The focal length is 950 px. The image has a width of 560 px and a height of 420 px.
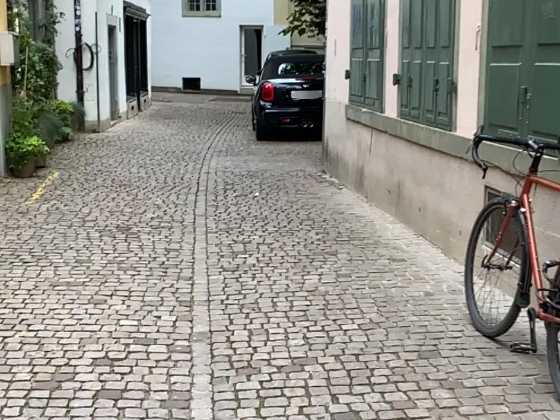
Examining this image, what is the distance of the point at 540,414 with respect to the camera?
12.4 feet

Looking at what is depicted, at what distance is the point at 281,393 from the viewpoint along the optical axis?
13.4 ft

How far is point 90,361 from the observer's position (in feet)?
14.4

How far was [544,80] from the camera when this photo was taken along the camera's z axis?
4.92 metres
